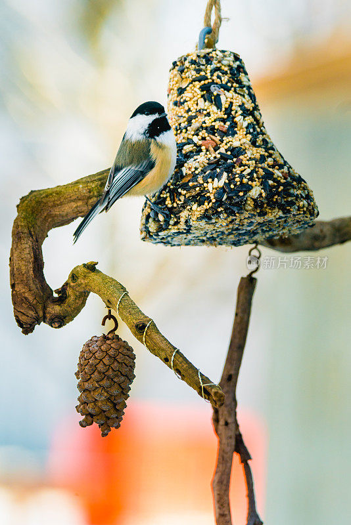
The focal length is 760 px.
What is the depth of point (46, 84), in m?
0.777
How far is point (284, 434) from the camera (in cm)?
79.5
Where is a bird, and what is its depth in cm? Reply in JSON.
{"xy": [139, 161], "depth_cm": 53.0}
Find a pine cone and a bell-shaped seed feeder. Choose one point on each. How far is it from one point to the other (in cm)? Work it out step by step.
Pine cone: at (104, 380), depth ≈ 51.9 cm
Bell-shaped seed feeder: at (223, 163), depth ≈ 52.2 cm
Difference across the image ≈ 17.1 cm
Depth difference = 52.2 - 51.9 = 0.3 cm
Total distance = √(difference across the image² + depth difference²) = √(17.1² + 0.3²) = 17.1 cm
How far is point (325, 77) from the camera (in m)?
0.782
